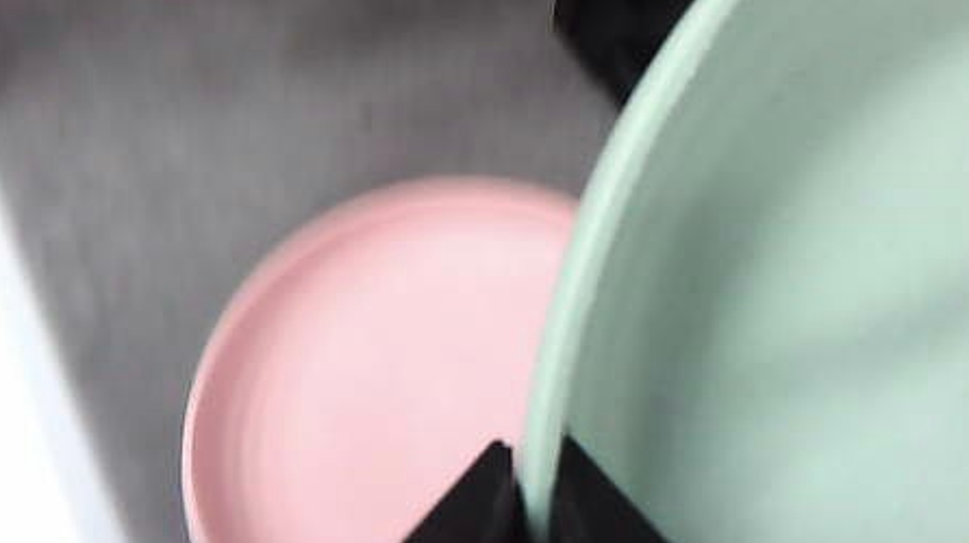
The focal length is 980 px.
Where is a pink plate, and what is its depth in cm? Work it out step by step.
Pixel: (368, 359)
Endpoints: (191, 533), (562, 195)
Apparent size = √((562 − 191)² + (533 − 195)²) = 502 px
True size ≈ 20.2 cm
Distance from the camera = focal length × true size ÷ apparent size = 980 × 20.2 ÷ 502 = 39.4 cm
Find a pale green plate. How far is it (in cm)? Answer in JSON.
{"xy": [874, 339], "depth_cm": 16.0}
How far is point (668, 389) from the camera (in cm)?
14.3
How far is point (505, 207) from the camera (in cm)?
41.7
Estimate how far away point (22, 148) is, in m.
0.430
